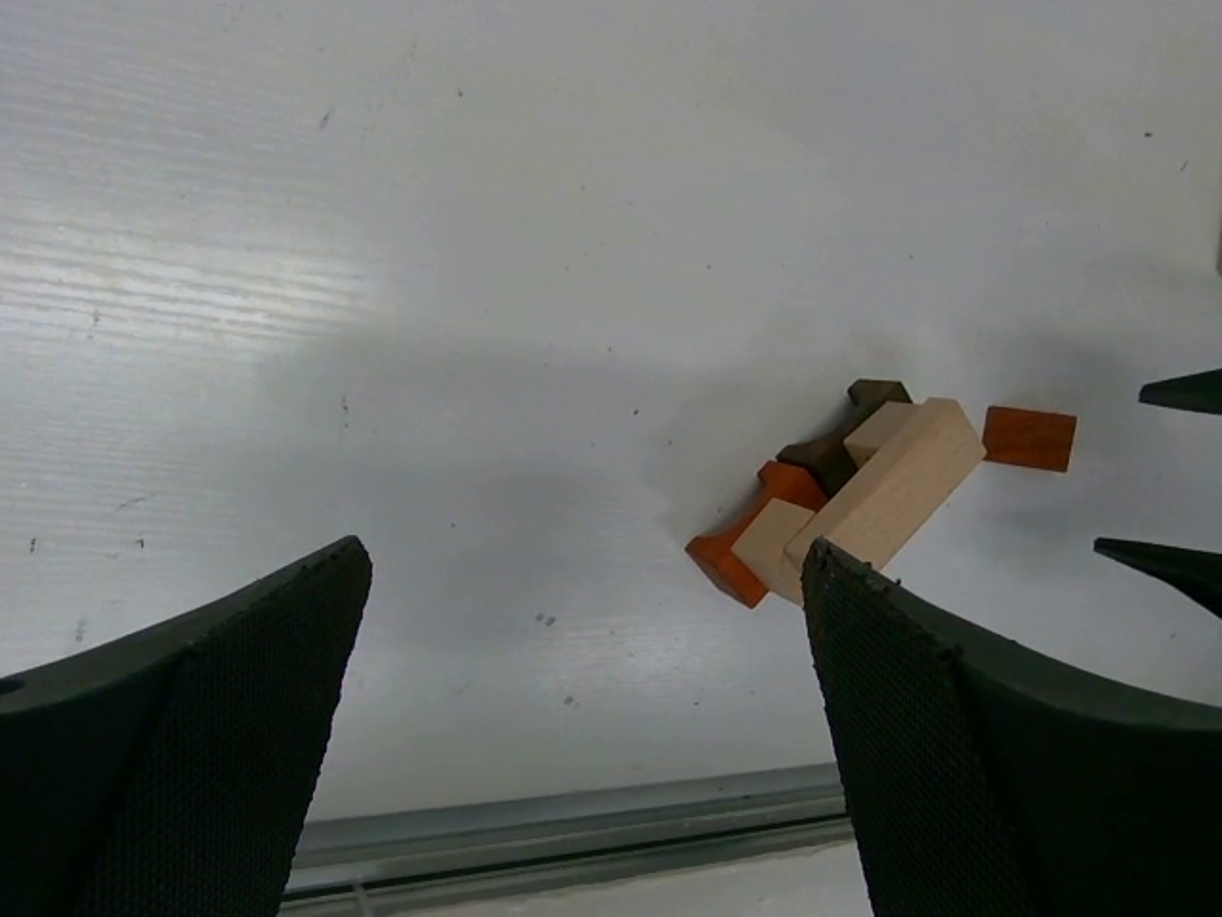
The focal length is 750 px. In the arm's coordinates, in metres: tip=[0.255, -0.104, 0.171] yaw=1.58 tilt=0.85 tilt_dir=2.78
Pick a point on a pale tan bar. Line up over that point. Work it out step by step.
Pale tan bar: at (890, 490)
Going straight down, the gripper lands at: (443, 464)
Error right in the picture ≈ 0.156 m
Error up in the picture ≈ -0.007 m
Picture right, in the arm's axes = (cos(yaw), sin(yaw)) = (cos(1.58), sin(1.58)) = (-0.009, 1.000)
Picture up, in the arm's axes = (-sin(yaw), cos(yaw)) = (-1.000, -0.009)
Move = error right × picture right + error up × picture up = 0.156 × (-0.009, 1.000) + (-0.007) × (-1.000, -0.009) = (0.006, 0.156) m
New position = tip + move = (0.255, -0.104) + (0.006, 0.156) = (0.261, 0.052) m
Length of the move = √(0.006² + 0.156²) = 0.156 m
Lined up before moving (within 0.02 m)? 0.156 ≥ 0.02, so no
